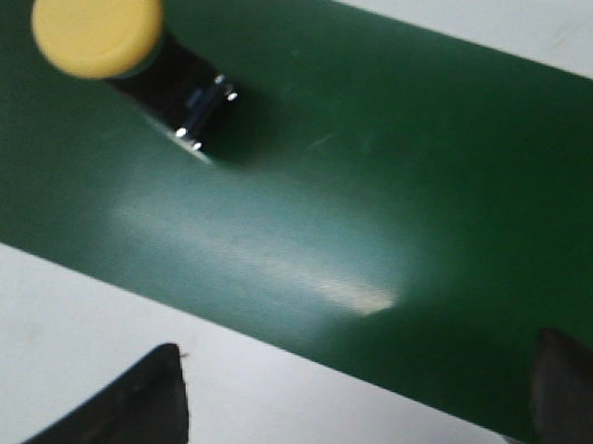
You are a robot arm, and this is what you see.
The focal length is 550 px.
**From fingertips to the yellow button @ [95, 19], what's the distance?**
The gap is 4.8 in.

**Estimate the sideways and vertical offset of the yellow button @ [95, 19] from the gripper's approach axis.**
Move the gripper 2.9 in left and 2.8 in up.

